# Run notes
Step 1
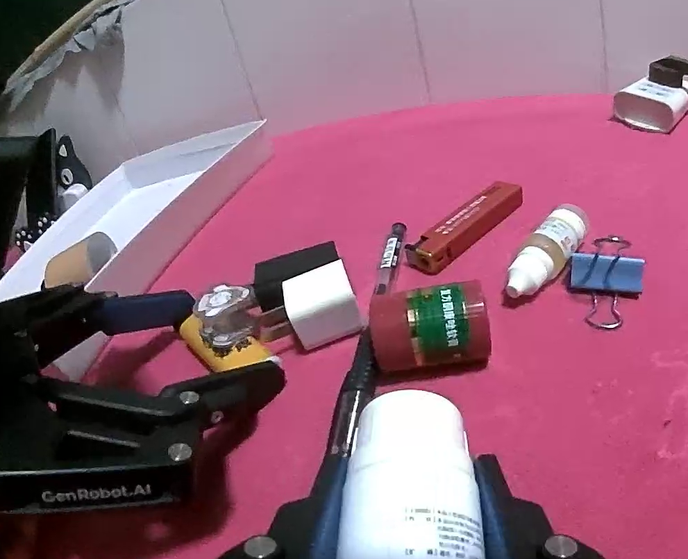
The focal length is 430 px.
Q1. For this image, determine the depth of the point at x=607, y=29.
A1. 325 mm

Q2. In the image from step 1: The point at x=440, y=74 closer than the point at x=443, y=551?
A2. no

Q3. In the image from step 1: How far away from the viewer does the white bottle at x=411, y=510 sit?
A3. 79 mm

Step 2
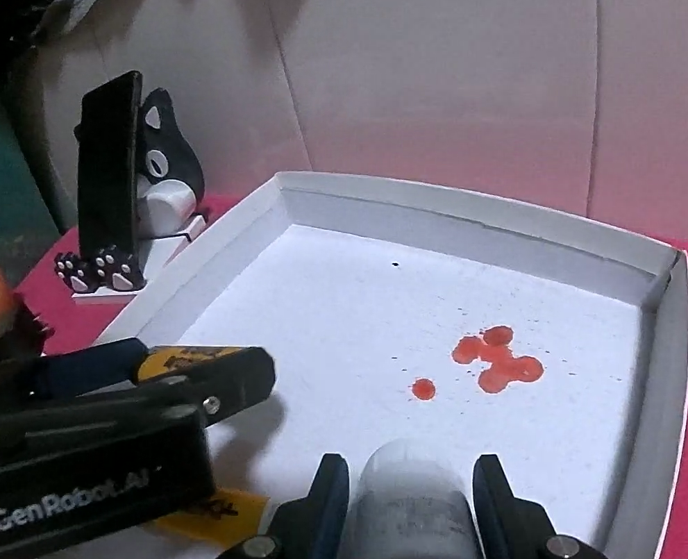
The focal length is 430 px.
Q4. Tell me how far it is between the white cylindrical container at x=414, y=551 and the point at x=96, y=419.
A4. 72 mm

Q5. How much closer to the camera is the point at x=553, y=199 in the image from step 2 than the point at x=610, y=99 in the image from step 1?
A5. 108 mm

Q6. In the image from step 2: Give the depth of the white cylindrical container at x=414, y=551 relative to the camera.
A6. 71 mm

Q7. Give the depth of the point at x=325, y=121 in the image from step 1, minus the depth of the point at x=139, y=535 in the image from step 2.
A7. 319 mm

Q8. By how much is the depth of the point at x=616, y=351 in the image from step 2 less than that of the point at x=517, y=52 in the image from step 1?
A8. 209 mm

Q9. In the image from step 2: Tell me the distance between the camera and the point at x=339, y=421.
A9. 174 mm

